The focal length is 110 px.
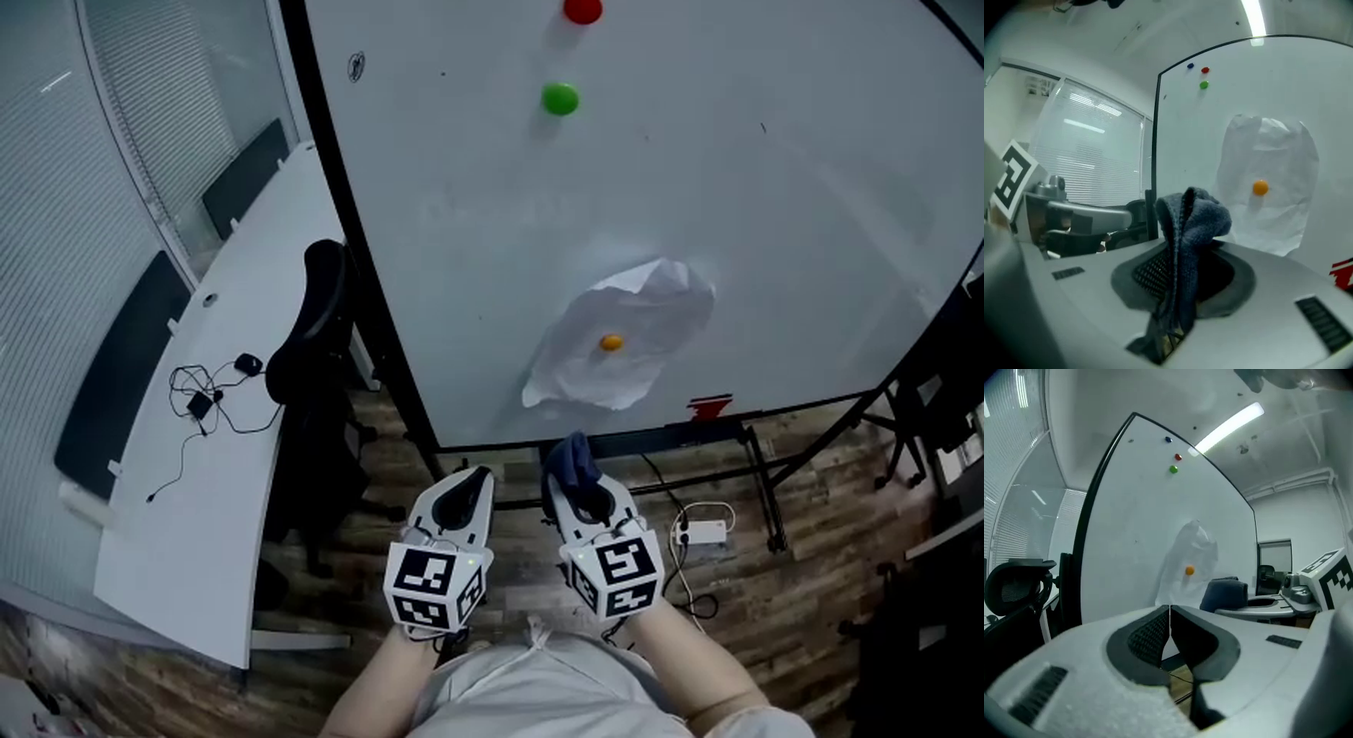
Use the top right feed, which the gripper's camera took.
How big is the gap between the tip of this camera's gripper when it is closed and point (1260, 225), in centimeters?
18.0

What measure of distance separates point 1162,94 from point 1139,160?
1.247 metres

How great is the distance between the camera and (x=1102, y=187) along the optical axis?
1151 millimetres

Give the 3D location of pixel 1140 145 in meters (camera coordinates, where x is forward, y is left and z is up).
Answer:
(1.586, 0.424, 0.575)

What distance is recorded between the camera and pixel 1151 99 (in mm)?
1726

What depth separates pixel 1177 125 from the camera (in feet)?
1.026

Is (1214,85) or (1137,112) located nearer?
(1214,85)

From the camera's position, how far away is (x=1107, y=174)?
1.207m

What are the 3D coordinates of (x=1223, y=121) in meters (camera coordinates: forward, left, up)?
(0.224, -0.132, 0.157)

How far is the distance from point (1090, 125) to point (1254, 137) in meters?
1.510

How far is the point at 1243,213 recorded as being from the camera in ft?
0.614

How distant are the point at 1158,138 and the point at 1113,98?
151.3 centimetres

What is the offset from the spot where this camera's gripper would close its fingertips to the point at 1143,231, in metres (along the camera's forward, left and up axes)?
(0.435, 0.141, -0.191)

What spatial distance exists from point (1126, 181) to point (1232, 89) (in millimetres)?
1393

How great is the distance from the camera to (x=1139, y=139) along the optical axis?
158.2 cm

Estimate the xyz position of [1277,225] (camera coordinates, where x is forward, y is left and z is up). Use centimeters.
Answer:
(14.0, -20.3, -8.0)

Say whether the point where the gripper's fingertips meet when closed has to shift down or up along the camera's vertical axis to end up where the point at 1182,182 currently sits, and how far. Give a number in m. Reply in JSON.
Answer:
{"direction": "up", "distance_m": 0.057}

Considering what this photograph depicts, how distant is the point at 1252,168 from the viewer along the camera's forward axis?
180mm

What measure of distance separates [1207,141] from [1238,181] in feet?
0.401

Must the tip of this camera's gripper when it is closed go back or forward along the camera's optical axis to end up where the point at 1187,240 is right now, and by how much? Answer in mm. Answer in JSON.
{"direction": "back", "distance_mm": 37}

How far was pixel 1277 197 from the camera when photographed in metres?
0.147

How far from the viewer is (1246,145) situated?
0.604 ft

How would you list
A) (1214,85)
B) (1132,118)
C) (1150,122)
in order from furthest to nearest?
1. (1150,122)
2. (1132,118)
3. (1214,85)

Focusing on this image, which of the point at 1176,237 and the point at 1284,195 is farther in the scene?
the point at 1284,195

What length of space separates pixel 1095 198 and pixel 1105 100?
4.070 feet

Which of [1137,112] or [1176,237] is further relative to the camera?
[1137,112]

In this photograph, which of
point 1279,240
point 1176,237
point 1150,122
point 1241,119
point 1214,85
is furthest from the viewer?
point 1150,122
